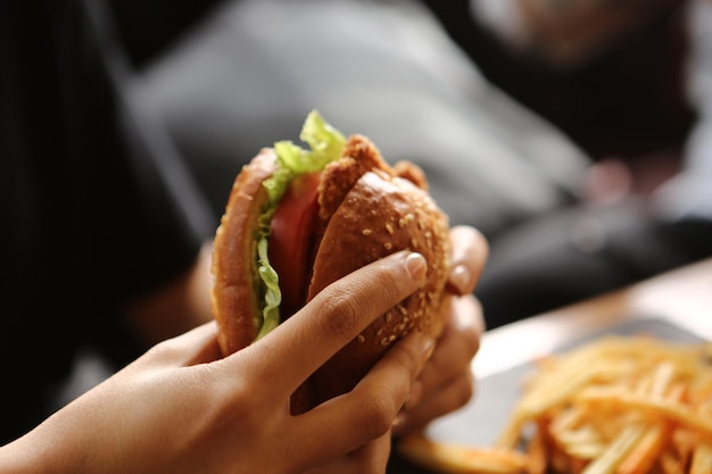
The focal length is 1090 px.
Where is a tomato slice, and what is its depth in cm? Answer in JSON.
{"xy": [295, 240], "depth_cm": 46.3}
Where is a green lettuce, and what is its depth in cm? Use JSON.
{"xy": [279, 185], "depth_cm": 47.0}
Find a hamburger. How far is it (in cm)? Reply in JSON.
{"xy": [323, 246], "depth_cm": 45.5}
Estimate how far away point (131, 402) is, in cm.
40.8
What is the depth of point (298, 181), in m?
0.478
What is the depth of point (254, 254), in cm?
46.2
